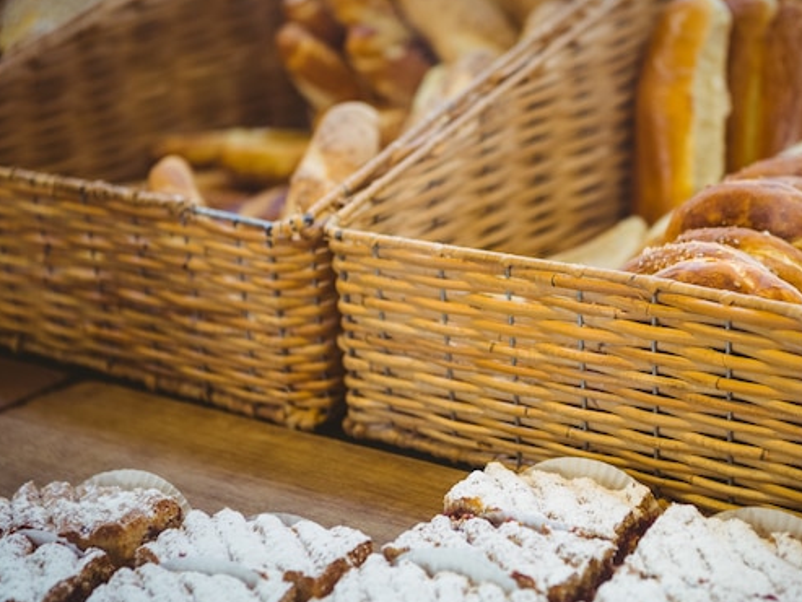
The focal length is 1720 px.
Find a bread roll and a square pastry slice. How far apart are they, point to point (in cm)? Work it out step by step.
Bread roll: at (682, 103), depth ≈ 110.7 cm
Square pastry slice: at (265, 547), depth ≈ 80.0 cm
Offset across the image ≈ 33.0 cm
Depth offset = 110.7 - 80.0 = 30.7 cm
Distance = √(offset across the image² + depth offset²) = √(33.0² + 30.7²) = 45.1 cm
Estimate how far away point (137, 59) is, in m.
1.284
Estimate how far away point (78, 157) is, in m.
1.264
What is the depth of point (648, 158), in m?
1.127
